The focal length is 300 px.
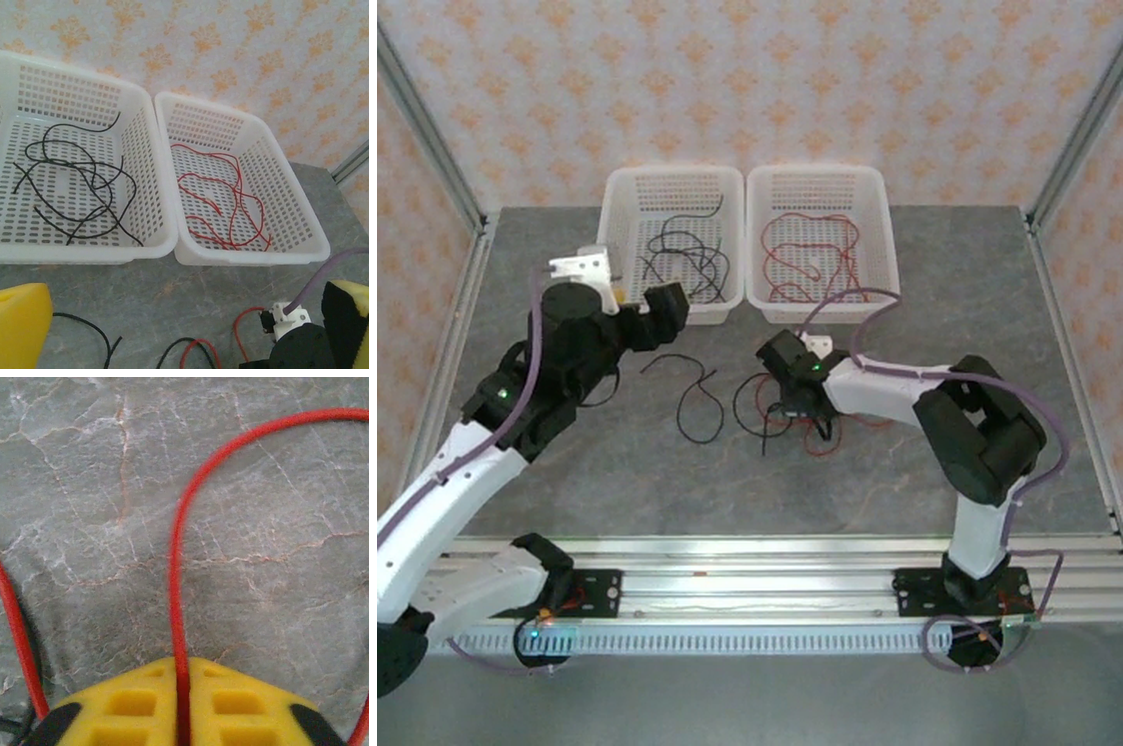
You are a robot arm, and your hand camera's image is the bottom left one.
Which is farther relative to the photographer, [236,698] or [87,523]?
[87,523]

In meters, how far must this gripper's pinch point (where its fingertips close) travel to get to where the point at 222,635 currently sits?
0.02

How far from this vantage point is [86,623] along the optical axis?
0.10 metres

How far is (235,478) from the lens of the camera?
0.10m

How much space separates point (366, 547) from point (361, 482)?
2.2 cm

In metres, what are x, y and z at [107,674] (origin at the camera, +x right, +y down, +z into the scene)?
(-0.025, 0.036, 0.096)

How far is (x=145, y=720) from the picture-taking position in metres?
0.06

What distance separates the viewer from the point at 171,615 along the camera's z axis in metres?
0.09

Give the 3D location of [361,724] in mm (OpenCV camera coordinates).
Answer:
(57, 52, 96)

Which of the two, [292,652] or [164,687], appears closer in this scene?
[164,687]

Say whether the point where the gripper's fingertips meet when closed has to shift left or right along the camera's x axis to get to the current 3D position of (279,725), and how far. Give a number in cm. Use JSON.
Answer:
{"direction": "right", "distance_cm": 1.7}

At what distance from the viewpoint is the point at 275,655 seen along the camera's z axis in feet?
0.32

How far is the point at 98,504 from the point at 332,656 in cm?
9.1

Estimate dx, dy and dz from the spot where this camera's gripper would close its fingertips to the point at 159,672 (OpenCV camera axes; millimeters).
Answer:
(-7, -5, -13)

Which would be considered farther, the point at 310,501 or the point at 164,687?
the point at 310,501

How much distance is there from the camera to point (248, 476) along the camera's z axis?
9.9 centimetres

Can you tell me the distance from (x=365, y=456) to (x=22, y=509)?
4.51 inches

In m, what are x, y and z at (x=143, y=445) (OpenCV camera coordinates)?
(-0.013, -0.038, 0.097)

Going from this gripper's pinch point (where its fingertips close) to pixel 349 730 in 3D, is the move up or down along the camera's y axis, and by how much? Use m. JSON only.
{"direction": "down", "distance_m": 0.021}

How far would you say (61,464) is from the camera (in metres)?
0.10

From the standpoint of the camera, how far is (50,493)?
0.10 meters

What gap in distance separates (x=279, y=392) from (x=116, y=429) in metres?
0.06

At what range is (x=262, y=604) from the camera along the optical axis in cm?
9.8

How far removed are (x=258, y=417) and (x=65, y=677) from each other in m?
0.10
